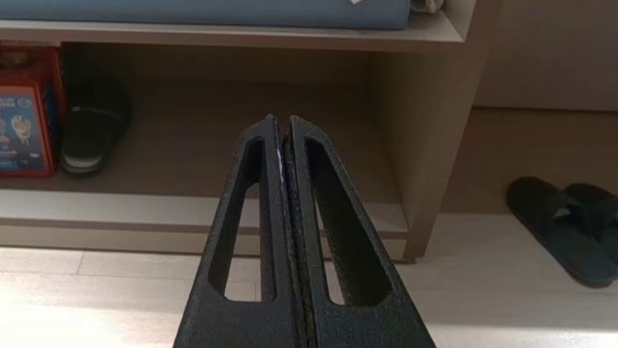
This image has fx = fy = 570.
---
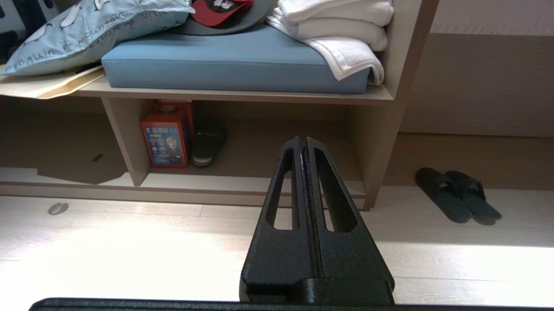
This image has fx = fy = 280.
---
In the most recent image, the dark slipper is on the right.
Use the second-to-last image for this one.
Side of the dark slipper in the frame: right.
